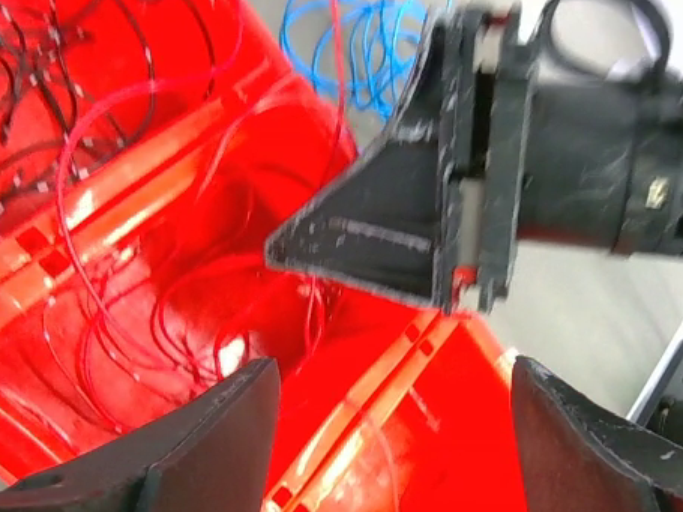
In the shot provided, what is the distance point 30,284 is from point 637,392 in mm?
452

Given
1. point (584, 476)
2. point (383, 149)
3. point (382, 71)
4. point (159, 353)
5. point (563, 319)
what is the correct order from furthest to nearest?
point (563, 319)
point (382, 71)
point (159, 353)
point (383, 149)
point (584, 476)

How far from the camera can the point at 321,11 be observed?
36.3 centimetres

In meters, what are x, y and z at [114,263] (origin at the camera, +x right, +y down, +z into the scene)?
(-0.101, 0.004, 0.270)

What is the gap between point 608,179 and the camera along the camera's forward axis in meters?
0.17

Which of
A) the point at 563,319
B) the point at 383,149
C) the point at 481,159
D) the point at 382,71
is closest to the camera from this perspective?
the point at 481,159

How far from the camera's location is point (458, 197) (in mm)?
186

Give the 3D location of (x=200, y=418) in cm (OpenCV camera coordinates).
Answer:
(-2.4, 2.8, 10.2)

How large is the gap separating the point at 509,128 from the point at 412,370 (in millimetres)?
120

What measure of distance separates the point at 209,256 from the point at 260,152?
6.0 centimetres

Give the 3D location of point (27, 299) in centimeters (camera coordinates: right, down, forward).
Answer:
(-9.5, 1.3, 18.4)

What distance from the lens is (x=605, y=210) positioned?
179mm

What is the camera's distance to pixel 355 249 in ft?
0.76

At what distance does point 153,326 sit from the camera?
0.28 metres

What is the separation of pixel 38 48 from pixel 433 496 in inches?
11.86

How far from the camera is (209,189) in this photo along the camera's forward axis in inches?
11.74

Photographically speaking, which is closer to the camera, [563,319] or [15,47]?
[15,47]

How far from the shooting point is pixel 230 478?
0.351 ft

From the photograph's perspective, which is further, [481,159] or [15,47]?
[15,47]

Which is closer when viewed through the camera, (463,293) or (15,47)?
(463,293)

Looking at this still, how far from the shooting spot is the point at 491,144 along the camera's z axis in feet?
0.57

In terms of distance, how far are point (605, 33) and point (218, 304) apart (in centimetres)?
44.2
